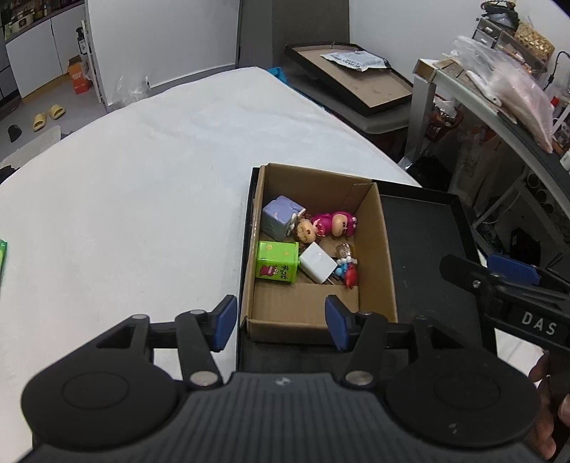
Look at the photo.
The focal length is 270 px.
The black tray located at (424, 232) and pixel (240, 98) are 0.504 m apart.
Going straight from the cardboard box located at (378, 228) to the framed board located at (356, 82) covers 0.632 m.
The green box located at (277, 262) is at a depth of 0.304 m.
In this image, the depth of the white charger located at (318, 264) is roughly 0.337 m.
Seen from the camera, the black tray located at (424, 232) lies at a depth of 0.423 m.
The distance between the camera and the cardboard box located at (378, 228) comes out to 0.311 m.
The extra depth of the framed board located at (356, 82) over the white table located at (143, 178) is 0.293 m.
Along the camera's viewing axis, the lilac cube located at (281, 216) is 0.337 m out.
